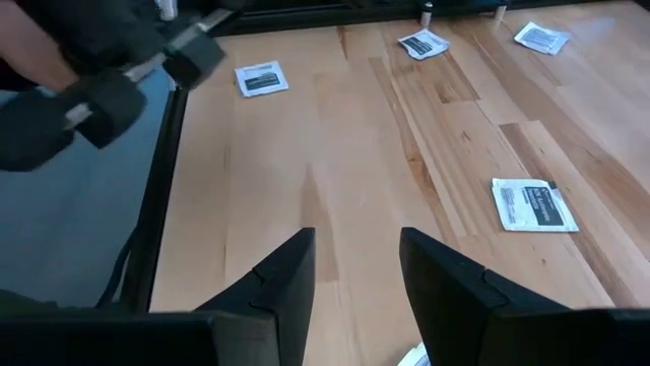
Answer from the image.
The real width of the white packet at column 531, row 204 is roughly 0.057 m.
The white packet at column 531, row 204 appears at a camera distance of 0.267 m.
